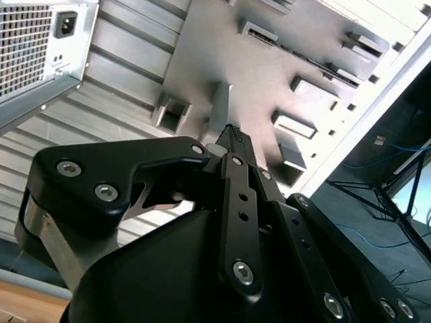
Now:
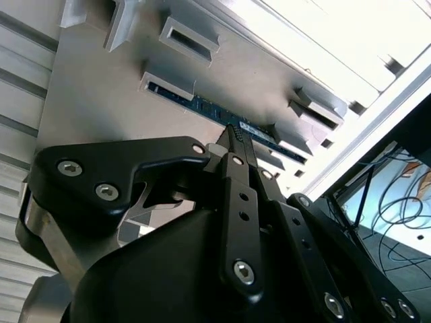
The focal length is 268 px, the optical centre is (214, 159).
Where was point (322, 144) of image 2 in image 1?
[370, 79]
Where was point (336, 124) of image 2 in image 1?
[380, 53]
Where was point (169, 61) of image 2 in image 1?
[257, 18]
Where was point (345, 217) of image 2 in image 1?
[396, 207]
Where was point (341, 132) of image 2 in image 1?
[384, 68]
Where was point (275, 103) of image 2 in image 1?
[332, 45]
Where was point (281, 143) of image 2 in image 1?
[338, 71]
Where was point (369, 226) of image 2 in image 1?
[424, 221]
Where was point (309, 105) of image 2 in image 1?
[359, 39]
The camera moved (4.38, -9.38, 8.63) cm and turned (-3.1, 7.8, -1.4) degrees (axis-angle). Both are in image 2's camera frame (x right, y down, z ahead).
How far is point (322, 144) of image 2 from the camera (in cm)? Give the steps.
Same point in image 1: (370, 79)
Lens distortion: small
Corrected for the turn = (370, 79) rotated by (3.1, -7.8, 1.4) degrees = (329, 72)
Disparity in y = 72 - 144 = -72 px
Pixels from centre = 72 - 159 = -87 px
Depth = (focal length * move down - pixels from centre * move ahead) / disparity = (268 * (-9.38) - (-87) * 8.63) / (-72) = (-2513.84 - (-750.81)) / (-72) = -1763.03 / (-72) = 24.5 cm
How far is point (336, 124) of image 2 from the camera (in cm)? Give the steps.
Same point in image 1: (380, 53)
Lens distortion: small
Corrected for the turn = (380, 53) rotated by (3.1, -7.8, 1.4) degrees = (339, 48)
Disparity in y = 48 - 124 = -76 px
Pixels from centre = 48 - 159 = -111 px
Depth = (focal length * move down - pixels from centre * move ahead) / disparity = (268 * (-9.38) - (-111) * 8.63) / (-76) = (-2513.84 - (-957.93)) / (-76) = -1555.91 / (-76) = 20.5 cm
